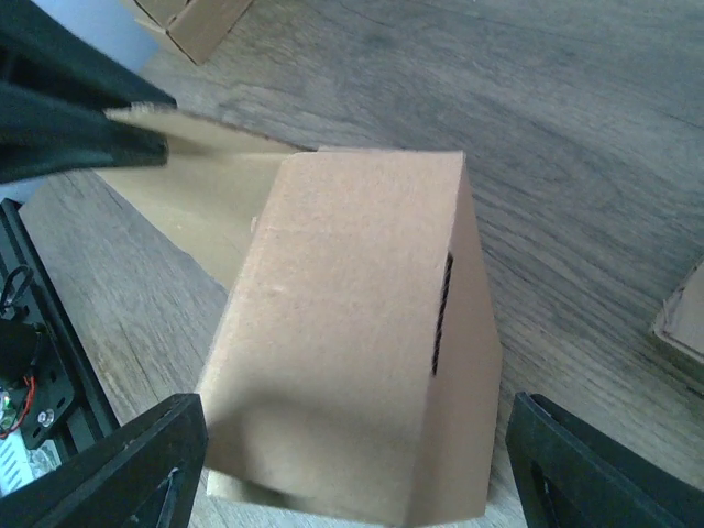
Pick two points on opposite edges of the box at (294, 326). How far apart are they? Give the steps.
Real size ≈ 9.3 cm
Edge pixels: (271, 503), (318, 152)
Size in the image = √((318 - 271)² + (503 - 152)²) = 354 px
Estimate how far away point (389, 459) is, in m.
0.090
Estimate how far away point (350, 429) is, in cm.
9.3
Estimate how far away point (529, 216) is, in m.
0.288
